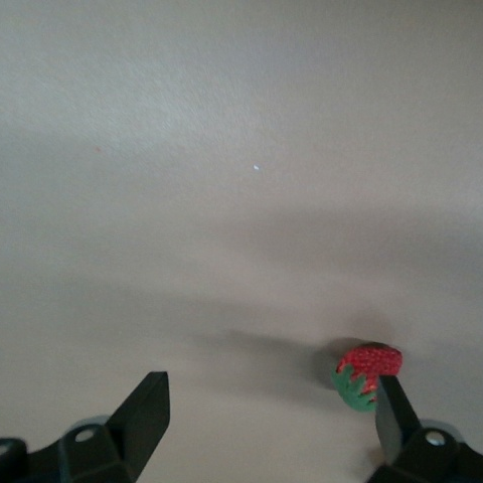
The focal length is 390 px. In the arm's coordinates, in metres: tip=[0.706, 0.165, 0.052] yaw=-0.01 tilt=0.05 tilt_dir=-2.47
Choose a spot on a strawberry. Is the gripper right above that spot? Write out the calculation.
Strawberry: pixel (369, 361)
Where the gripper would land: (284, 335)
Gap right in the image ~ 0.045 m
Gap up in the image ~ -0.009 m
Image right, in the arm's axes = (cos(yaw), sin(yaw)) = (cos(-0.01), sin(-0.01)) = (1.000, -0.010)
Image up, in the arm's axes = (-sin(yaw), cos(yaw)) = (0.010, 1.000)
Move = gap right * image right + gap up * image up = 0.045 * (1.000, -0.010) + (-0.009) * (0.010, 1.000) = (0.045, -0.009) m
New position = tip + move = (0.706, 0.165) + (0.045, -0.009) = (0.751, 0.156) m
Distance to move = sqrt(0.045**2 + (-0.009)**2) = 0.046 m
Lined up (within 0.02 m)? 0.046 >= 0.02, so no
